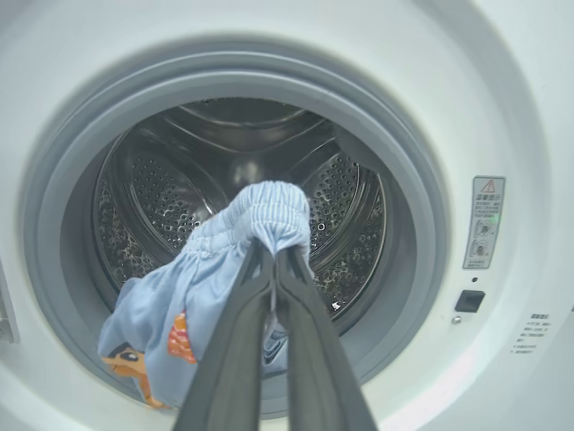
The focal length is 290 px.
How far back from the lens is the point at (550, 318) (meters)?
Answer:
0.265
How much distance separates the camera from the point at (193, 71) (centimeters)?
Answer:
16.3
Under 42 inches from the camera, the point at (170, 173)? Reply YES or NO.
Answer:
YES.
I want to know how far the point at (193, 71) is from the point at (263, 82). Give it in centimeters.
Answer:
4.0
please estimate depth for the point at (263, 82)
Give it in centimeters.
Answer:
17.1
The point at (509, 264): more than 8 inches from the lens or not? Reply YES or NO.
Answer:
YES.
